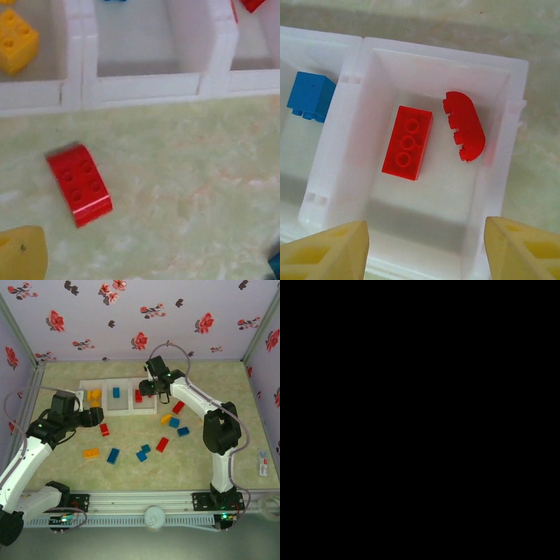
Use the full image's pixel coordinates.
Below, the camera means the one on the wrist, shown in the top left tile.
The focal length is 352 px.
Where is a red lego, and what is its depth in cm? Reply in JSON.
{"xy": [79, 184], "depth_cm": 27.6}
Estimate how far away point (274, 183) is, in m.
0.361
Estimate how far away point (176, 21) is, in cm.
35.9
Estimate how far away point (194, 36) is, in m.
0.328
